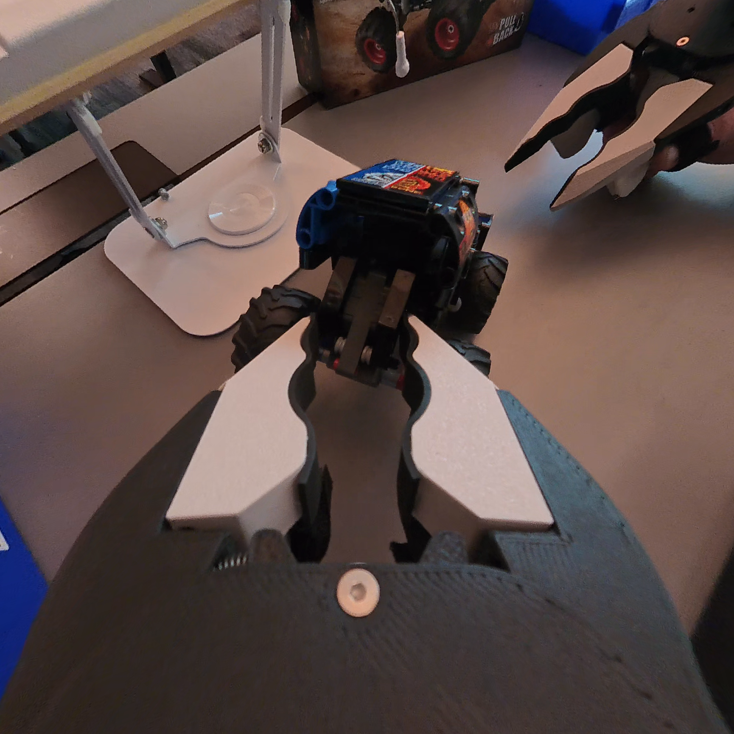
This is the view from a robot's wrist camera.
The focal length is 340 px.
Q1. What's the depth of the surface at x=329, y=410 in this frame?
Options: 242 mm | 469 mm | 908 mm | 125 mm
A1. 242 mm

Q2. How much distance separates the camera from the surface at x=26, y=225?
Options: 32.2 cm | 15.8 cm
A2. 32.2 cm

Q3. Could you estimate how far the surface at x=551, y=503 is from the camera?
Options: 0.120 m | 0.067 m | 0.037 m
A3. 0.067 m

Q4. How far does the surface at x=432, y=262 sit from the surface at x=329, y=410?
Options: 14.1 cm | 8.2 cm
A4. 14.1 cm

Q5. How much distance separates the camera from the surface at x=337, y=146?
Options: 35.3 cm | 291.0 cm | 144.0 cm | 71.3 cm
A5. 35.3 cm

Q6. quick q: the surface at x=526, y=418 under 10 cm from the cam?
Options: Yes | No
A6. Yes

